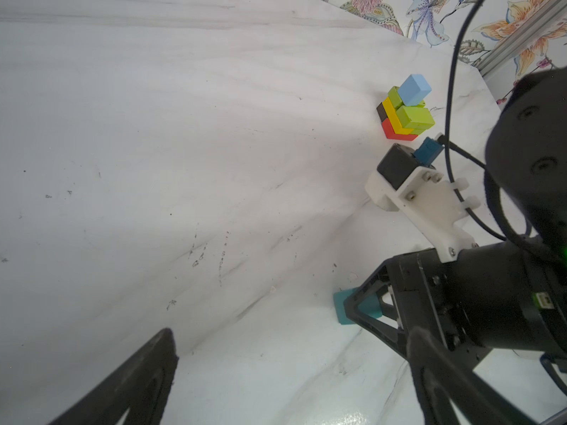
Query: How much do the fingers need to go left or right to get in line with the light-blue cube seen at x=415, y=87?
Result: right 18 centimetres
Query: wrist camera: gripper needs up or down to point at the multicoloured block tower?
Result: up
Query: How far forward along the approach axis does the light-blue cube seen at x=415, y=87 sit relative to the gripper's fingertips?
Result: about 32 centimetres
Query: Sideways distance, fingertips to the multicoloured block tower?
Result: right 18 centimetres
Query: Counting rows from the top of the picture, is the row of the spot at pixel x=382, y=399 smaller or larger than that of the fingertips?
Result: larger
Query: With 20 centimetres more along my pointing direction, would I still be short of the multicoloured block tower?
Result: yes
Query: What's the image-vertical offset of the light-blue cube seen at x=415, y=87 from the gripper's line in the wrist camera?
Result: up 8 centimetres
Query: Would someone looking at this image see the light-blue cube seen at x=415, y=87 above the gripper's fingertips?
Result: yes
